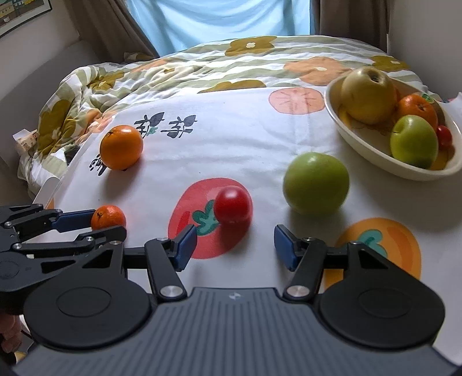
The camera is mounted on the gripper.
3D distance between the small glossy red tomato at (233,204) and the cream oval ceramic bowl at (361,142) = 12.8 centimeters
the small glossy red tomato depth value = 17.3 centimeters
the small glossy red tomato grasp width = 3.2 centimeters
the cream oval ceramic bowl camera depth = 16.9 centimeters
